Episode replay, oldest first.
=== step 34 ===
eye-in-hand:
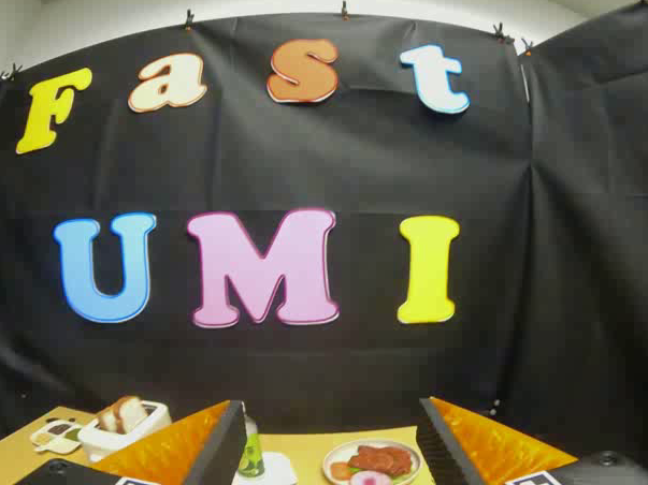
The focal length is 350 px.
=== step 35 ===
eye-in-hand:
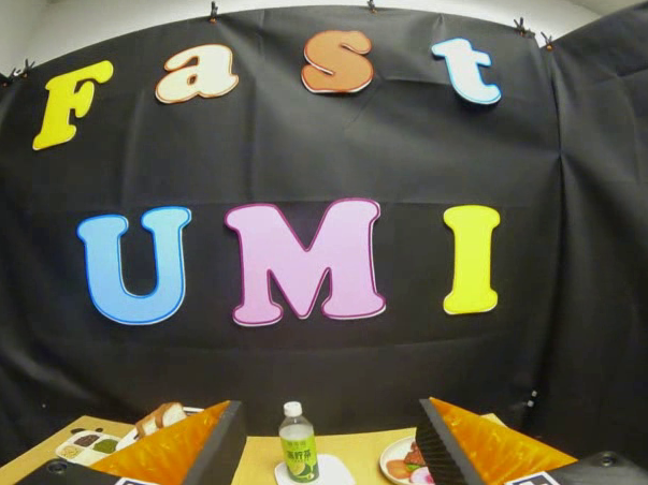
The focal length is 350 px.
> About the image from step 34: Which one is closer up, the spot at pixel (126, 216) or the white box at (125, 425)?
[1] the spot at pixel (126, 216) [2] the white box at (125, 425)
2
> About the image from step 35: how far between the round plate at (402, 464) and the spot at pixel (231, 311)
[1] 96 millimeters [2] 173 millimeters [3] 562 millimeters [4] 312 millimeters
3
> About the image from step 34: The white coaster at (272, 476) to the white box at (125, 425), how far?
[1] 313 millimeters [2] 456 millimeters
1
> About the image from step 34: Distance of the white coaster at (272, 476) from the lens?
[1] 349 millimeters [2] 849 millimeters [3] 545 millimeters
3
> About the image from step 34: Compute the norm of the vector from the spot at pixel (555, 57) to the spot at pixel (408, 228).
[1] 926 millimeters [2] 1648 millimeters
1
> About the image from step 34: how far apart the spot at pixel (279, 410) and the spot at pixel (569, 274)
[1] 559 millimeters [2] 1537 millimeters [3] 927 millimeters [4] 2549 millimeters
3
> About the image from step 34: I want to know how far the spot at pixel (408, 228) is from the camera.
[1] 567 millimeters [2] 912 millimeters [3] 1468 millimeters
2
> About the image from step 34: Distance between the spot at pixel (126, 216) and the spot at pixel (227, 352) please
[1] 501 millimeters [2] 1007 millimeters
1
